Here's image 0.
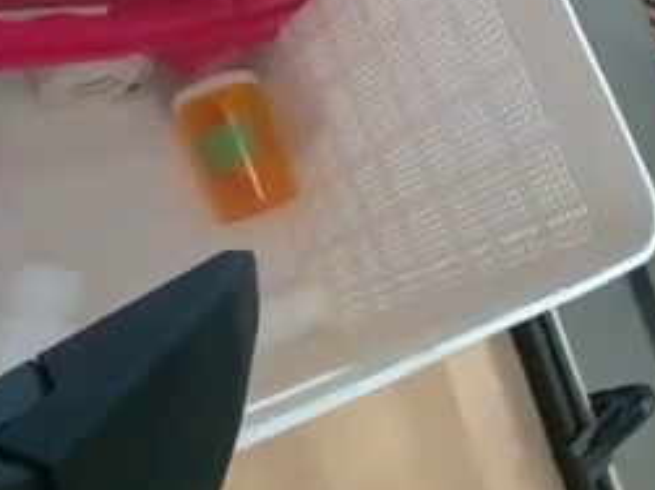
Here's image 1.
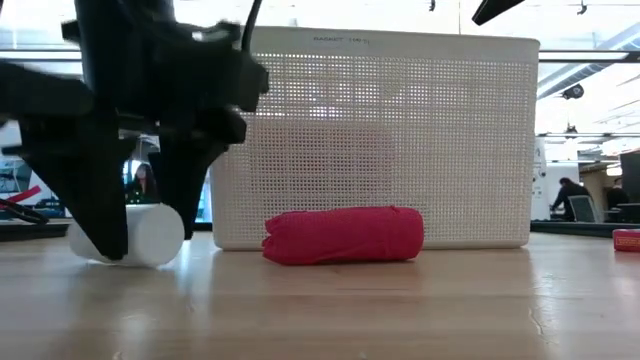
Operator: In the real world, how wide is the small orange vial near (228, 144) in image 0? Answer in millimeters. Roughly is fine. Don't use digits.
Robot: Forty-one millimetres.
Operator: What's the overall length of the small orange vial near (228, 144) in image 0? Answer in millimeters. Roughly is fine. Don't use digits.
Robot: Sixty-four millimetres.
